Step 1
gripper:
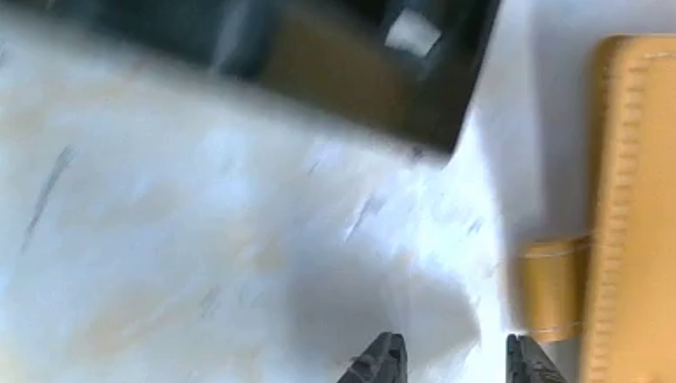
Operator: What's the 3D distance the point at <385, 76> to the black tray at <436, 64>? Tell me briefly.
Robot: The distance is about 0.9 centimetres.
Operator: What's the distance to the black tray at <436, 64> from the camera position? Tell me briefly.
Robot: Roughly 11.1 centimetres.
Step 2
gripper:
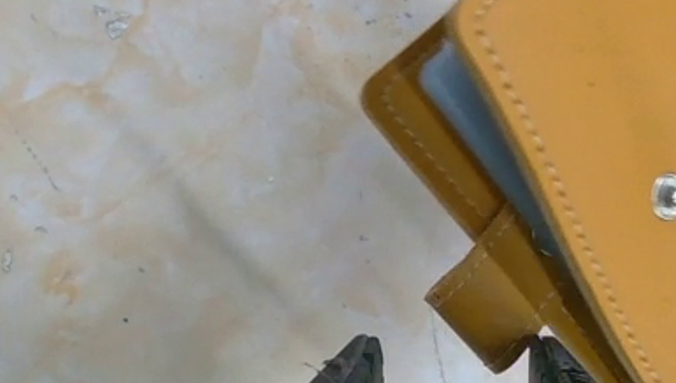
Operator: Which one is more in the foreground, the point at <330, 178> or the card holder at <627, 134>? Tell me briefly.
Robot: The card holder at <627, 134> is closer to the camera.
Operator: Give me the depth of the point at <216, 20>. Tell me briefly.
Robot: I'd estimate 29.0 centimetres.
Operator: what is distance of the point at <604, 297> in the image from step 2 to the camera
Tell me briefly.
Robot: 12.7 centimetres.
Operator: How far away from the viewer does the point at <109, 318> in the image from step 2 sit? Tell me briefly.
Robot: I'd say 24.1 centimetres.
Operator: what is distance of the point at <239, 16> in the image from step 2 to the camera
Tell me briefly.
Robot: 29.5 centimetres.
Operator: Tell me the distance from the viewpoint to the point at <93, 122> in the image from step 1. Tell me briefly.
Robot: The camera is 13.3 centimetres from the point at <93, 122> in the image from step 1.
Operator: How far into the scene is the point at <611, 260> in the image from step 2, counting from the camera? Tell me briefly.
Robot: I'd say 12.8 centimetres.
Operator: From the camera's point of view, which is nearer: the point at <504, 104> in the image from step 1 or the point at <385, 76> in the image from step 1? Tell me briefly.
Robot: The point at <385, 76> in the image from step 1.
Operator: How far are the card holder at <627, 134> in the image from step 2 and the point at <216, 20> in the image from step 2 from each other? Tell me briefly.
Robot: roughly 19.4 centimetres
